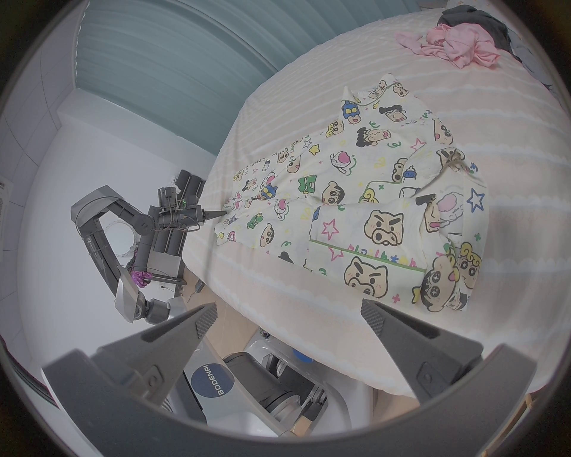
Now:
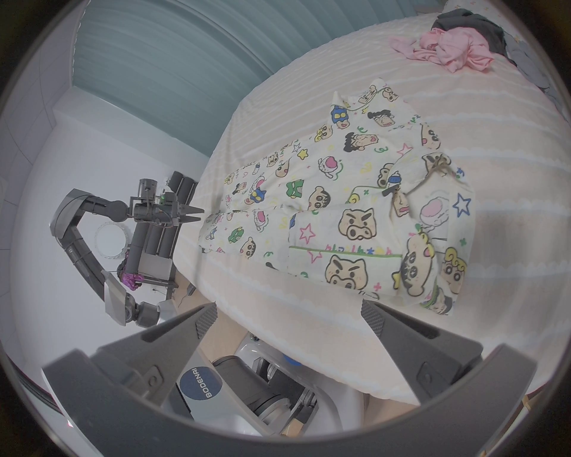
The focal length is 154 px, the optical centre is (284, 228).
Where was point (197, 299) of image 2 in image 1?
[205, 296]
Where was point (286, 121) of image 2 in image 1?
[295, 117]
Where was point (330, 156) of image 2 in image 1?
[342, 151]
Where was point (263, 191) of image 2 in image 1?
[274, 187]
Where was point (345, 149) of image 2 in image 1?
[358, 144]
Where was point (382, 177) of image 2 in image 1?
[396, 172]
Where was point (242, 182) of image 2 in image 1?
[251, 179]
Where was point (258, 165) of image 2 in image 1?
[268, 161]
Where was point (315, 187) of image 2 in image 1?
[329, 182]
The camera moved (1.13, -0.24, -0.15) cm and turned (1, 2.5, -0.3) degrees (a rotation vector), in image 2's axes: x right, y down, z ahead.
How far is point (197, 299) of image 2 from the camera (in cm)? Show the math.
Same point in image 1: (205, 296)
Lens distortion: too large to triangulate
Depth ≈ 132.8 cm
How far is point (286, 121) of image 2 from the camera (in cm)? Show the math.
Same point in image 1: (295, 117)
Lens distortion: too large to triangulate
Depth ≈ 43.2 cm
